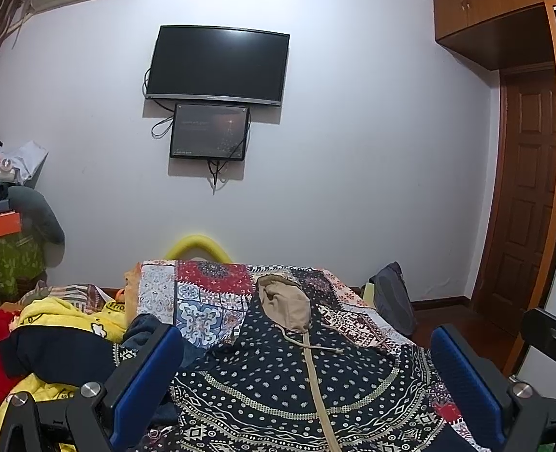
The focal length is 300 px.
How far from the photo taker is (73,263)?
1.460 m

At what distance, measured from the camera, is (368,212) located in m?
1.768

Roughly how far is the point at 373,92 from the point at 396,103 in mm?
176

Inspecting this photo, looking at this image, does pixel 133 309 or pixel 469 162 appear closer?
pixel 133 309

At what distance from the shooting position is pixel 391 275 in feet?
5.563

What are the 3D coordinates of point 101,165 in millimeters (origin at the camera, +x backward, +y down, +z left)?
(-1409, -343, 984)

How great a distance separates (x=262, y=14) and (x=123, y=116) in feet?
3.157

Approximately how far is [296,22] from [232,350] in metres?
1.709

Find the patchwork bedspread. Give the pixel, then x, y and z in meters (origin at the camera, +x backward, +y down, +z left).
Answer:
(205, 303), at (-0.760, 0.206, 0.198)

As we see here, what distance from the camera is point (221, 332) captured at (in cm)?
71.5

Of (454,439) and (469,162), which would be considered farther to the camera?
(469,162)

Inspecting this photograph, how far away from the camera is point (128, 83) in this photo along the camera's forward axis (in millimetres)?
1351

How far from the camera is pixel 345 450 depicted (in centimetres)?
30.4

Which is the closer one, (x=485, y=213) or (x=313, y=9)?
(x=313, y=9)

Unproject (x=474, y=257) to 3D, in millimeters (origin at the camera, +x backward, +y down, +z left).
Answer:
(-2025, 244, -1593)

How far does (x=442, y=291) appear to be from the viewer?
2.042 m

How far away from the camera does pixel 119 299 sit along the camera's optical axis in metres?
0.674

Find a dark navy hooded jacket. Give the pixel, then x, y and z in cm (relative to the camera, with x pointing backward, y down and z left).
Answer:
(306, 405), at (-42.8, 29.9, -4.2)

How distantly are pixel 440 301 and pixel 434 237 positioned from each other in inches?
22.27
